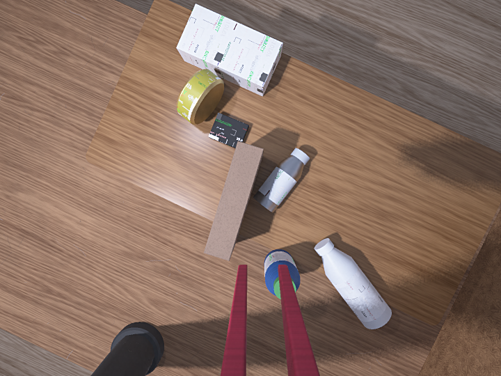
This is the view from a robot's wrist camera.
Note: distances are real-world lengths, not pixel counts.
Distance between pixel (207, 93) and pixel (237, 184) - 5.7 inches
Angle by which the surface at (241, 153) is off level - 0 deg
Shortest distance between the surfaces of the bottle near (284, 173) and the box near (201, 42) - 4.3 inches
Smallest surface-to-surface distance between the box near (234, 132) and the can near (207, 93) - 0.4 inches
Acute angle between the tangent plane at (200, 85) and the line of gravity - 77 deg
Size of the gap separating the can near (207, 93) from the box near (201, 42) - 0.4 inches
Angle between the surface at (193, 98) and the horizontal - 16 deg
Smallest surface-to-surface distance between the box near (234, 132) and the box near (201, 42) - 2.3 inches
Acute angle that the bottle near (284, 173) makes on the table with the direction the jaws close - 53 deg
